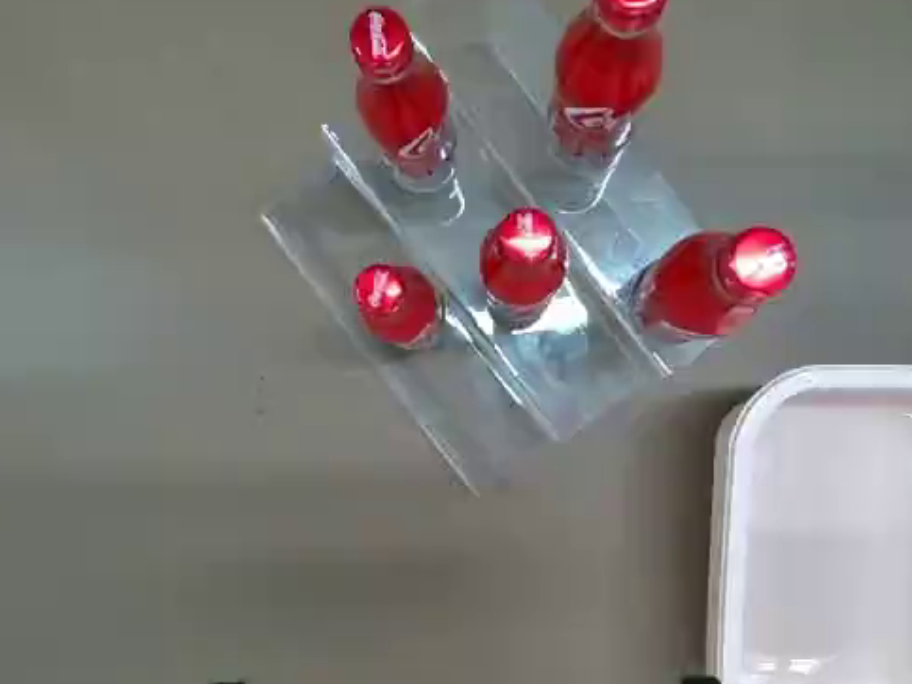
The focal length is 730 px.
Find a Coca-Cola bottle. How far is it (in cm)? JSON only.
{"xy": [612, 51], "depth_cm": 32.3}
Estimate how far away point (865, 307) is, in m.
0.609
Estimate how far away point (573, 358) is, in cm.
58.2
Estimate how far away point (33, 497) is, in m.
0.631
